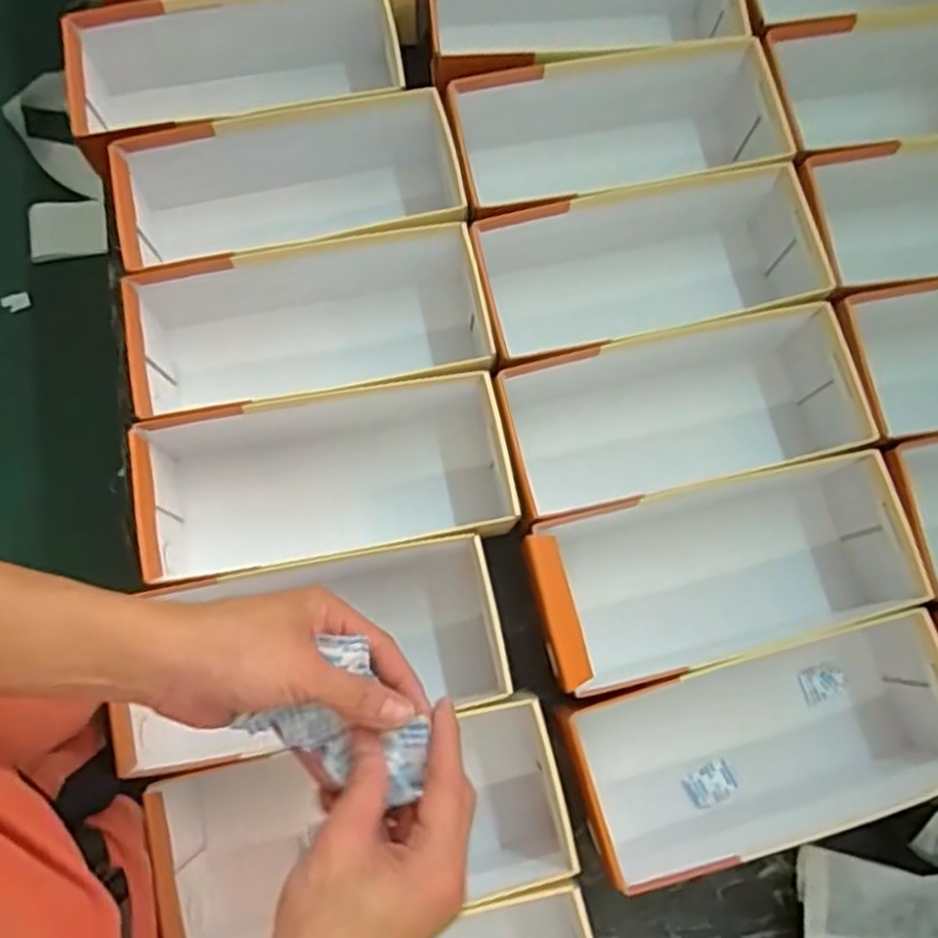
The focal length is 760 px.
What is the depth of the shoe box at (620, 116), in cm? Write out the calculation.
Edge pixels: (457, 149), (776, 90)
Actual size: about 29.2 cm
Apparent size = sqrt((776 - 457)^2 + (149 - 90)^2) = 324 px
Depth = focal length * actual size / apparent size = 760 * 29.2 / 324 = 68.5 cm
